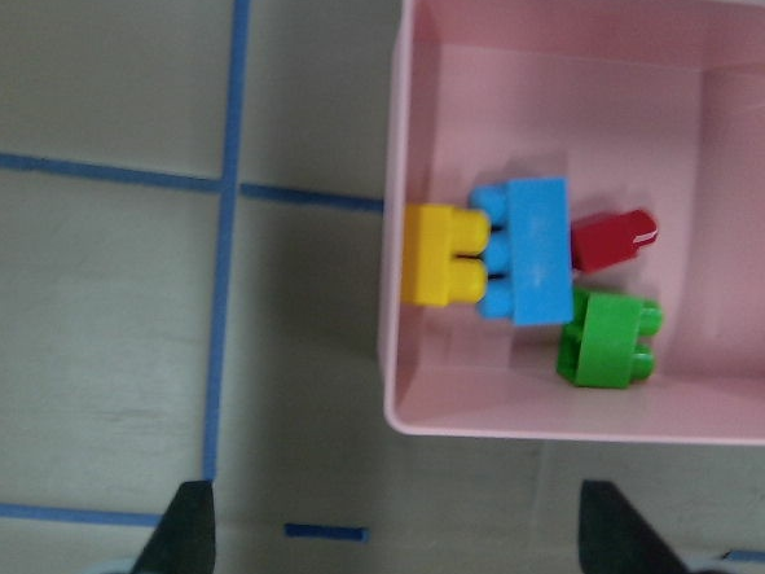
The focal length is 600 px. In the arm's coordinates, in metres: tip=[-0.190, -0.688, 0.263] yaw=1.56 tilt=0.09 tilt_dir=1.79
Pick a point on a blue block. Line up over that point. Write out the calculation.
Blue block: pixel (527, 258)
Going straight down, the gripper lands at: (340, 320)
Gap right in the image ≈ 0.121 m
Gap up in the image ≈ 0.045 m
Image right, in the arm's axes = (cos(yaw), sin(yaw)) = (cos(1.56), sin(1.56)) = (0.011, 1.000)
Image up, in the arm's axes = (-sin(yaw), cos(yaw)) = (-1.000, 0.011)
Move = gap right × image right + gap up × image up = 0.121 × (0.011, 1.000) + 0.045 × (-1.000, 0.011) = (-0.044, 0.121) m
New position = tip + move = (-0.190, -0.688) + (-0.044, 0.121) = (-0.234, -0.567) m
Length of the move = √((-0.044)² + 0.121²) = 0.129 m
Lined up already (within 0.02 m)? 0.129 ≥ 0.02, so no
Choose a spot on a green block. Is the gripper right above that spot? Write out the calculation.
Green block: pixel (602, 355)
Going straight down, the gripper lands at: (340, 320)
Gap right in the image ≈ 0.171 m
Gap up in the image ≈ -0.021 m
Image right, in the arm's axes = (cos(yaw), sin(yaw)) = (cos(1.56), sin(1.56)) = (0.011, 1.000)
Image up, in the arm's axes = (-sin(yaw), cos(yaw)) = (-1.000, 0.011)
Move = gap right × image right + gap up × image up = 0.171 × (0.011, 1.000) + (-0.021) × (-1.000, 0.011) = (0.023, 0.171) m
New position = tip + move = (-0.190, -0.688) + (0.023, 0.171) = (-0.167, -0.517) m
Length of the move = √(0.023² + 0.171²) = 0.173 m
Lined up (within 0.02 m)? 0.173 ≥ 0.02, so no
